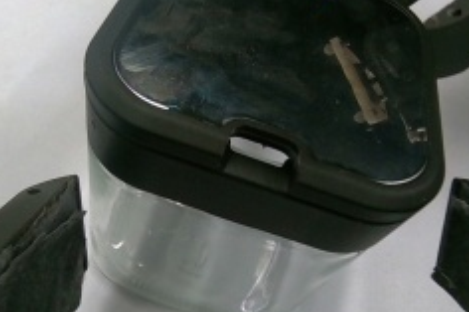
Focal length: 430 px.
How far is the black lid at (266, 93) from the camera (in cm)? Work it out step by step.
Actual size ≈ 7.4 cm
Opposite edges: (98, 34), (439, 154)
Size in pixels = √((439 - 98)² + (154 - 34)²) = 361 px
Distance from the camera = focal length × actual size / size in pixels = 430 × 7.4 / 361 = 8.8 cm
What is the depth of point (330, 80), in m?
0.094
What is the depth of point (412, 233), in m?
0.188
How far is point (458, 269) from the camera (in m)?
0.090
